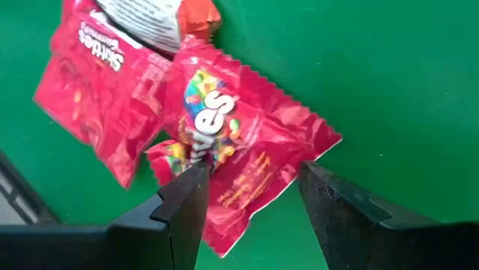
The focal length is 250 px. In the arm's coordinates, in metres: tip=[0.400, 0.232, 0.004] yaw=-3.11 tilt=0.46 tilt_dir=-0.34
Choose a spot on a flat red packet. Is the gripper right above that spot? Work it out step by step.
Flat red packet: at (239, 151)
Spot straight below the gripper: (262, 175)
Error right in the picture: about -0.005 m
Error up in the picture: about 0.014 m
Picture right, in the arm's axes = (cos(yaw), sin(yaw)) = (cos(-3.11), sin(-3.11)) = (-1.000, -0.032)
Picture up, in the arm's axes = (-sin(yaw), cos(yaw)) = (0.032, -1.000)
Move = error right * picture right + error up * picture up = -0.005 * (-1.000, -0.032) + 0.014 * (0.032, -1.000) = (0.005, -0.014) m
New position = tip + move = (0.400, 0.232) + (0.005, -0.014) = (0.405, 0.218) m
Distance to move = sqrt(0.005^2 + (-0.014)^2) = 0.015 m
Lined up (within 0.02 m)? 0.015 < 0.02, so yes
